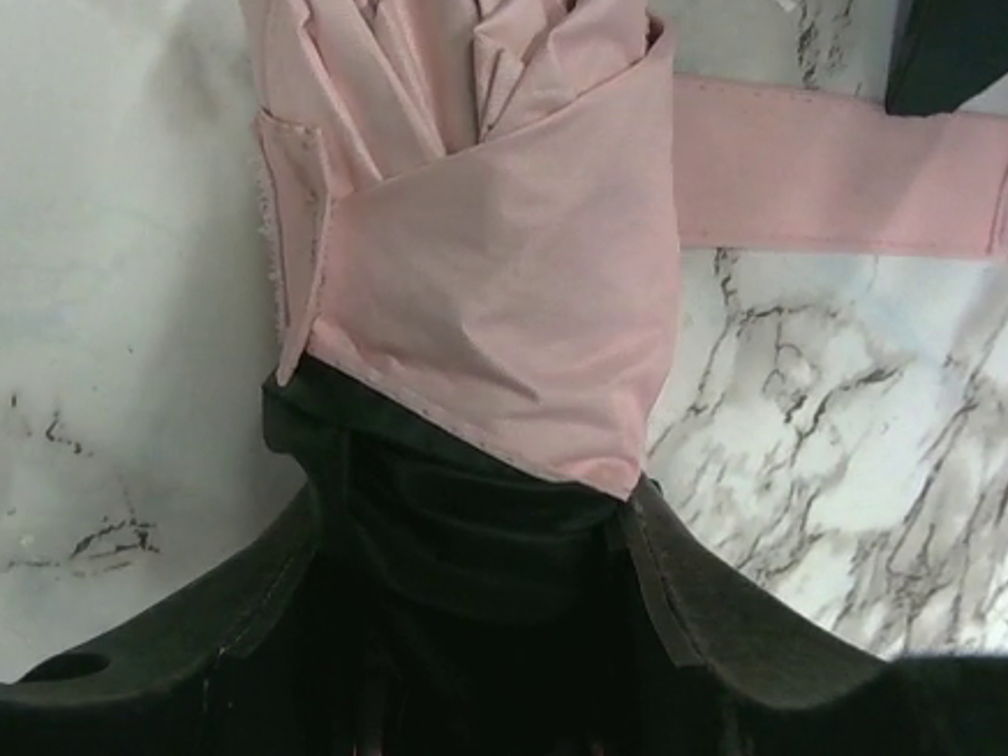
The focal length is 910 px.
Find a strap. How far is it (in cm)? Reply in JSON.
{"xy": [780, 169], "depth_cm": 17.2}
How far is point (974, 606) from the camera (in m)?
0.23
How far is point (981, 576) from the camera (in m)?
0.23
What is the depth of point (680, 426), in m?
0.18
